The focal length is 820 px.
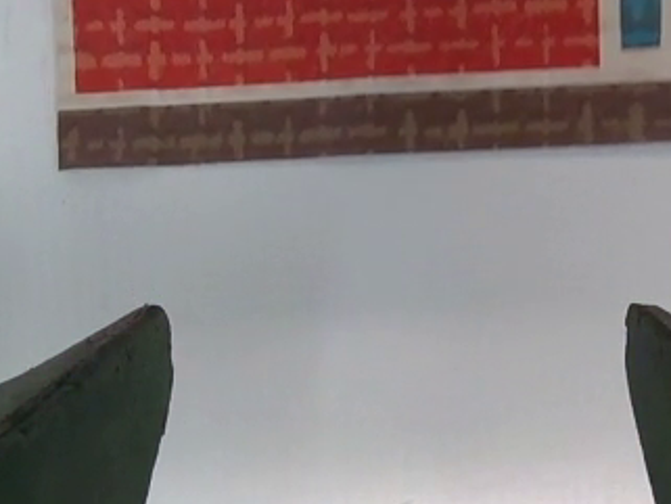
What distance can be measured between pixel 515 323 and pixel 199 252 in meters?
0.095

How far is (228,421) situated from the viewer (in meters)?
0.245

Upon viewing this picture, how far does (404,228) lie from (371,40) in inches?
2.19

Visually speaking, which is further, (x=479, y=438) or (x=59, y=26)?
(x=59, y=26)

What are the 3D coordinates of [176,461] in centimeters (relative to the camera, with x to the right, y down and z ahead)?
(-4.6, 6.2, 24.7)

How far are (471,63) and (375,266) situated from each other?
0.212 ft

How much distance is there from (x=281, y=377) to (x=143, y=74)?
0.325 feet

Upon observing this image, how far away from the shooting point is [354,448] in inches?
9.38

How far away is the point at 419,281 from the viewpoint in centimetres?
23.4

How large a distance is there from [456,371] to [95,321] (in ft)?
0.358

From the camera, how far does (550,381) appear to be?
228 millimetres

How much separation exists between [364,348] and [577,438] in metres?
0.066

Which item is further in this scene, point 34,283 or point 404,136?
point 34,283

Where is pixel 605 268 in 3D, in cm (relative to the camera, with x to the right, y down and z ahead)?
(7.6, 0.5, 22.5)

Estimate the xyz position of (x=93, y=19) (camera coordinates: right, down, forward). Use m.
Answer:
(-0.073, -0.070, 0.250)

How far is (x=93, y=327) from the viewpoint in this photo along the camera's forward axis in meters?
0.252

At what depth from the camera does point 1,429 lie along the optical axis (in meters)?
0.096

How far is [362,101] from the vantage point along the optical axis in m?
0.236

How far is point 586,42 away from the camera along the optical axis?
0.225 meters

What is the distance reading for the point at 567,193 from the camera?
0.227 metres

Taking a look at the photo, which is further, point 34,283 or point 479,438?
point 34,283
